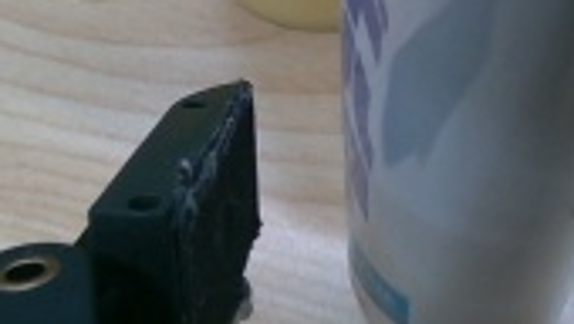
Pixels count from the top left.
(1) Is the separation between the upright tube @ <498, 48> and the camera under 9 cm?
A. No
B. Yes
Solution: B. Yes
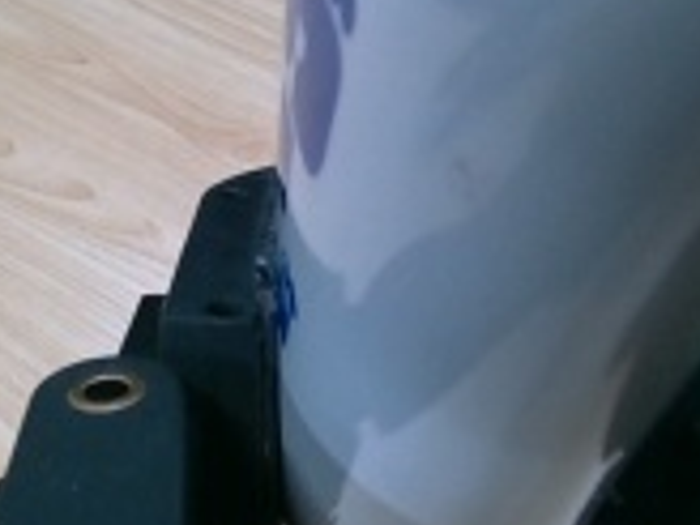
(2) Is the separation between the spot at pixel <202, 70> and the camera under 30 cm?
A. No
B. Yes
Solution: A. No
